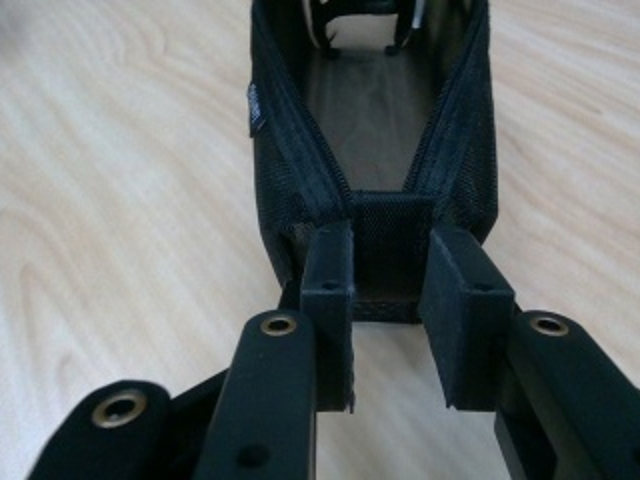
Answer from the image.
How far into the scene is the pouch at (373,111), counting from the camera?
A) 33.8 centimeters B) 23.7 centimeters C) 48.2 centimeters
B)

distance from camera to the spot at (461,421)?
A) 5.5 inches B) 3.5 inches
A)

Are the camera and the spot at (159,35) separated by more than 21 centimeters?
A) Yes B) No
A)

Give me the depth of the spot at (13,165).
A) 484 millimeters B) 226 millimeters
B)

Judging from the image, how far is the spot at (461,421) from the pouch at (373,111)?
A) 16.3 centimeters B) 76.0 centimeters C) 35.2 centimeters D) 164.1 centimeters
A)

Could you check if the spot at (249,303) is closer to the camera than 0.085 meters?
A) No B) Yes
A)

